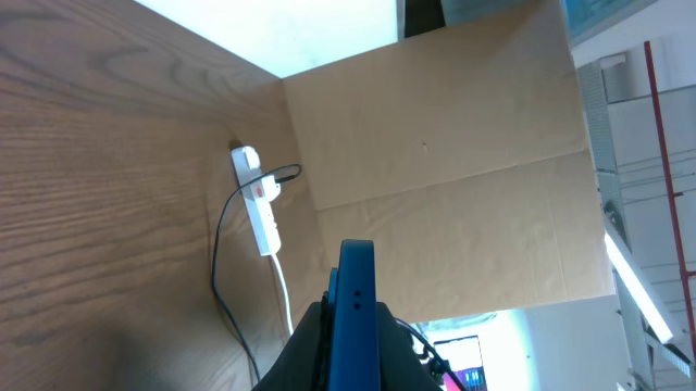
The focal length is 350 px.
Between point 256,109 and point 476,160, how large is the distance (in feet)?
1.933

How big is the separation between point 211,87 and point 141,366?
46.1 centimetres

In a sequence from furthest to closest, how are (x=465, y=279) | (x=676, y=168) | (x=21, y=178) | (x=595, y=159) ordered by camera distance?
(x=595, y=159) > (x=676, y=168) > (x=465, y=279) > (x=21, y=178)

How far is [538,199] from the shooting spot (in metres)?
0.946

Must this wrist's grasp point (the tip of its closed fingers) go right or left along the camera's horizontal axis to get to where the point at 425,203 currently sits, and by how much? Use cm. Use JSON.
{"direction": "right", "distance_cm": 21.2}

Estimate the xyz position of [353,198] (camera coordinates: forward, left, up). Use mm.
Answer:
(1040, -8, -6)

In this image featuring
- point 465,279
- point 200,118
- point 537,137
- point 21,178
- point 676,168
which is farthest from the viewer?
point 676,168

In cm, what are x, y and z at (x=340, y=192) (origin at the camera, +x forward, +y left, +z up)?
(104.5, 3.0, 1.0)

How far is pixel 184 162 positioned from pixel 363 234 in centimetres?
63.5

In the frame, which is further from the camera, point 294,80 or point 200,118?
point 294,80

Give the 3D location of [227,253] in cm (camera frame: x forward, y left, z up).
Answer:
(55.7, 19.5, -9.1)

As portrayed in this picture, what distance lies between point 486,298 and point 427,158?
435 millimetres

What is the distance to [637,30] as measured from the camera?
6.560 feet

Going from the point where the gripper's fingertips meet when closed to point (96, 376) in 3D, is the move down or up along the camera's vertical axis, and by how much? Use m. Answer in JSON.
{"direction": "down", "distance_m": 0.124}

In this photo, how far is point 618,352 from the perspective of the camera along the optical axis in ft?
10.227

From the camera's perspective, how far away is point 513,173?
0.948 meters

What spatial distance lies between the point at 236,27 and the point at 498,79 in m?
0.656

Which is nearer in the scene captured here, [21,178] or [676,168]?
[21,178]

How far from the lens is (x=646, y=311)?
242.0 cm

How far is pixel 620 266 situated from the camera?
2.657m

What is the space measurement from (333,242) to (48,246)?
2.668 ft

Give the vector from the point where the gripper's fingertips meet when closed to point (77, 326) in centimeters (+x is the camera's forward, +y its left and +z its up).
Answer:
(20.5, 23.4, -7.8)

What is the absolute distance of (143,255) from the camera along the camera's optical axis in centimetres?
38.8

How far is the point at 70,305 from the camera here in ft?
0.976

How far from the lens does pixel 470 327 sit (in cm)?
320.0

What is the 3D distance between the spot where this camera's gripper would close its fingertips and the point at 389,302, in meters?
1.015

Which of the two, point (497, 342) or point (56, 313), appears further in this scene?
point (497, 342)
